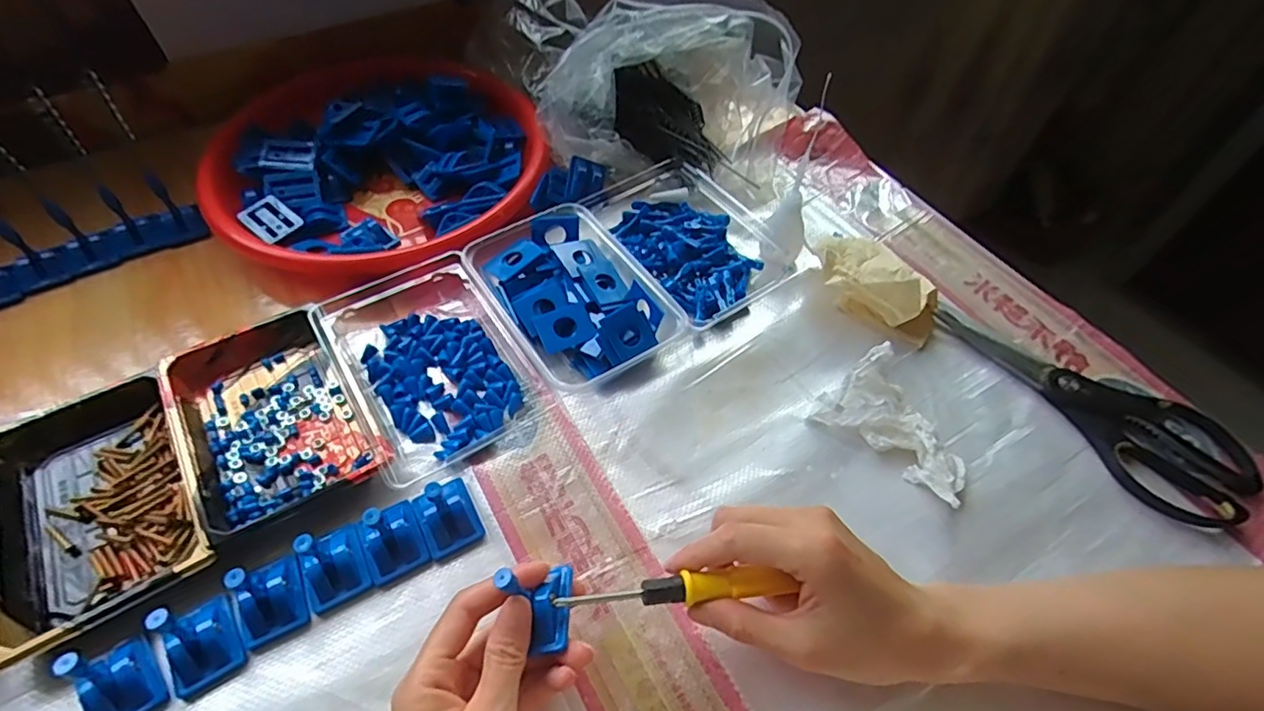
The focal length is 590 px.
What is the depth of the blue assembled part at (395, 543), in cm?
34.9
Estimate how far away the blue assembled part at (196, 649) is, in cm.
30.8
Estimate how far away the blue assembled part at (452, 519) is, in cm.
35.9
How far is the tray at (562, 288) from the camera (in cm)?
46.3
